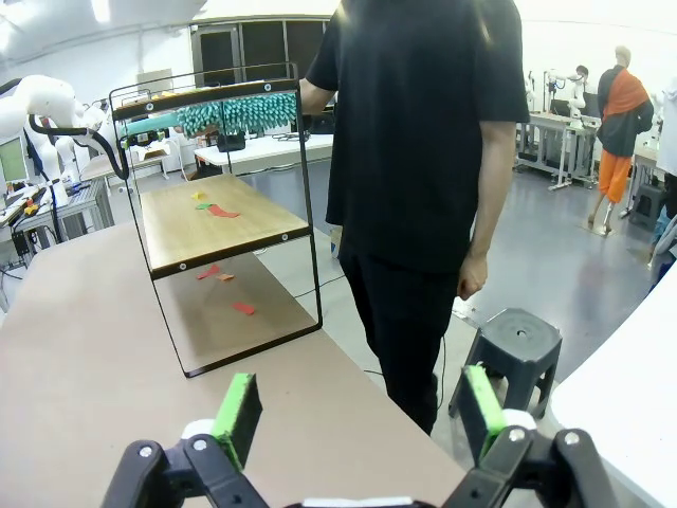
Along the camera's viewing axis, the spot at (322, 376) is 467 mm out.
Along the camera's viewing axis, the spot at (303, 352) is 511 mm out.
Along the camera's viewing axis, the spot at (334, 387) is 450 mm out.
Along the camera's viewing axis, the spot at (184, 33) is 5110 mm out.
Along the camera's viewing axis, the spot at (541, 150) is 4250 mm out.
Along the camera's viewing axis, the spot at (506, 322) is 1208 mm out.
